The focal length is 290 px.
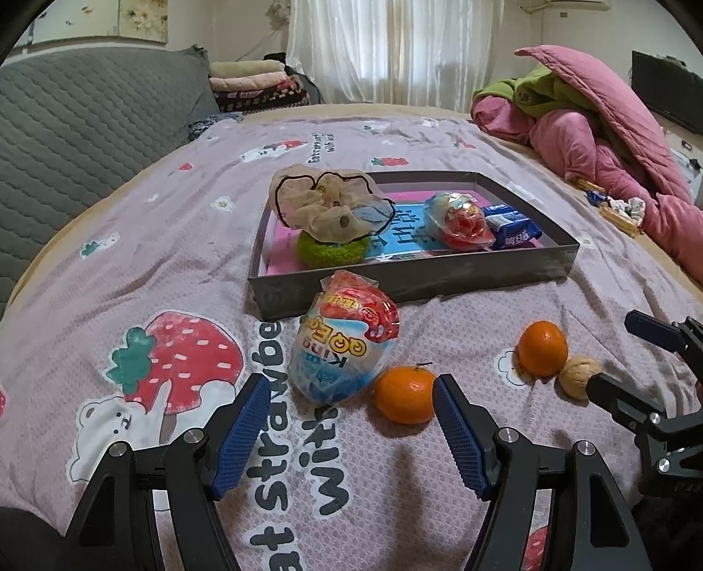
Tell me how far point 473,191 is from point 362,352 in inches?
13.89

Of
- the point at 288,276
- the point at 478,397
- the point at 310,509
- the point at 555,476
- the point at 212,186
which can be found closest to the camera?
the point at 555,476

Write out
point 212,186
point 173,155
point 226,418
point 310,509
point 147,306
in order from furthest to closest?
point 173,155 > point 212,186 > point 147,306 > point 310,509 > point 226,418

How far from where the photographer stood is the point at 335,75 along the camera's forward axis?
2.133 metres

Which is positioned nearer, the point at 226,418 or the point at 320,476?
the point at 226,418

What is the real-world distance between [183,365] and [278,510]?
0.114 m

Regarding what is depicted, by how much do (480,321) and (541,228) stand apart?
0.564ft

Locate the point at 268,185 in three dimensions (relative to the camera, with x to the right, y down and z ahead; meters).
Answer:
(-0.130, -0.159, 0.417)

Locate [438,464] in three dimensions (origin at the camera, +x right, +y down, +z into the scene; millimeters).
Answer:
(45, 92, 122)

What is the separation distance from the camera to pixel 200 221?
322 millimetres

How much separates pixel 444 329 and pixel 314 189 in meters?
0.157

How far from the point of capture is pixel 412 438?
13.6cm

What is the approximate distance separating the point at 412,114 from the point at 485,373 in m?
1.263

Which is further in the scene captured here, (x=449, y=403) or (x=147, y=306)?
(x=147, y=306)

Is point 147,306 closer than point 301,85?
Yes

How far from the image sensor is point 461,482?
11.2cm

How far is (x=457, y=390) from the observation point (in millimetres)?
97

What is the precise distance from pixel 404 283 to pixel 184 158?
0.718 meters

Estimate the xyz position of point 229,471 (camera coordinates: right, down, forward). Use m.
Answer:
(-0.036, 0.054, 0.065)

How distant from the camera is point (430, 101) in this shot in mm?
2405

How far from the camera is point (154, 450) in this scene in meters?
0.063

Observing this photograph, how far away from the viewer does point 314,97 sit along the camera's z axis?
2170 mm

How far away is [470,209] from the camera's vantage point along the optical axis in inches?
9.13
